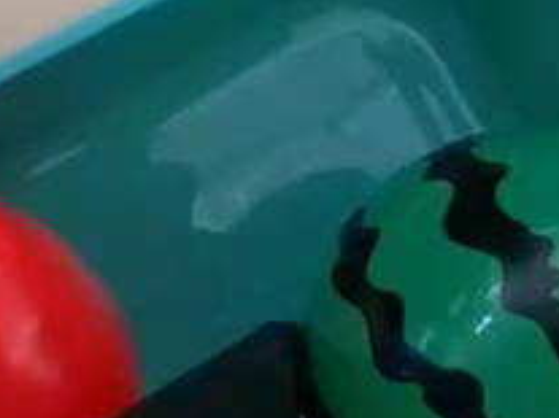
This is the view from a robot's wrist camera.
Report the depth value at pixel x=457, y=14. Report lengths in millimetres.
160

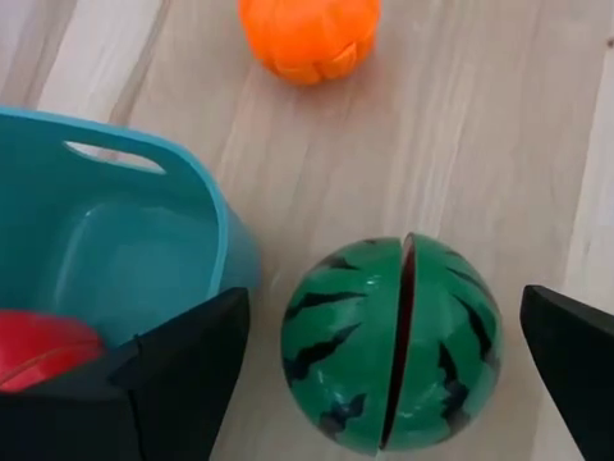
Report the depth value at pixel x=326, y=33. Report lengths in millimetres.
139

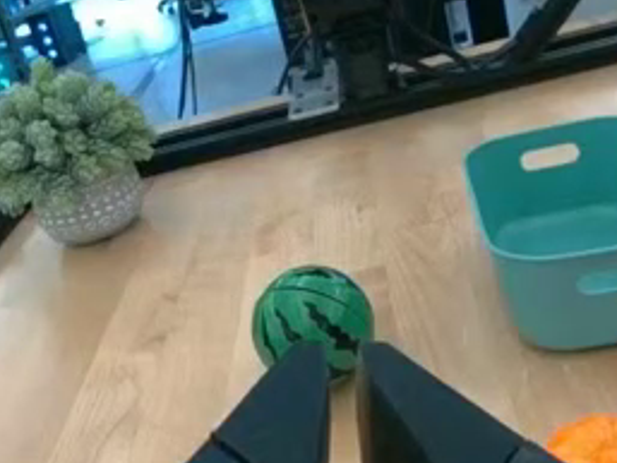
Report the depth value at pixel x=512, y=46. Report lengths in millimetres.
736

